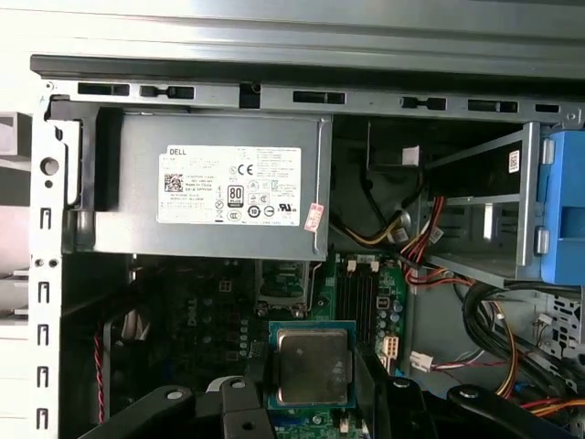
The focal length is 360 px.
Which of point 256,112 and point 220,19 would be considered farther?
point 220,19

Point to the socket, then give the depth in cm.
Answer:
(283, 281), 34.2 cm

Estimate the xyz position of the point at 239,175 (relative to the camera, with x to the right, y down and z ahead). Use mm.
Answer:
(-29, -27, 198)

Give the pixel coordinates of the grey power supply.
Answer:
[220,196]

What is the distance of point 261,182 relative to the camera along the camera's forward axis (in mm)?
198

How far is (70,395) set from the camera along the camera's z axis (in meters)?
0.196

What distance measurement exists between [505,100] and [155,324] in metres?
0.280

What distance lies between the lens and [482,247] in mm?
349

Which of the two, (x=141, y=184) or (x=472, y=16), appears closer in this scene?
(x=141, y=184)

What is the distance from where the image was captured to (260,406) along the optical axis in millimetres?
94

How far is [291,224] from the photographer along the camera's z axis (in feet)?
0.654

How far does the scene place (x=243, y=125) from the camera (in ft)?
0.647

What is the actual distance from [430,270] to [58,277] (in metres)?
0.298

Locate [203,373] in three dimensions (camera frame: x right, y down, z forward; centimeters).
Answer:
(-8.5, 14.2, 34.3)

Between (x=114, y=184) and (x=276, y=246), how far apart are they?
9.5 cm

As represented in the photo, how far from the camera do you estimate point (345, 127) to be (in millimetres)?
229

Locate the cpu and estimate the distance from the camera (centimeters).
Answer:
[313, 367], 15.3 centimeters

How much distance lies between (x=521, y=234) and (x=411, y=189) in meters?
0.161

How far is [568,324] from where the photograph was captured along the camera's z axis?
335mm
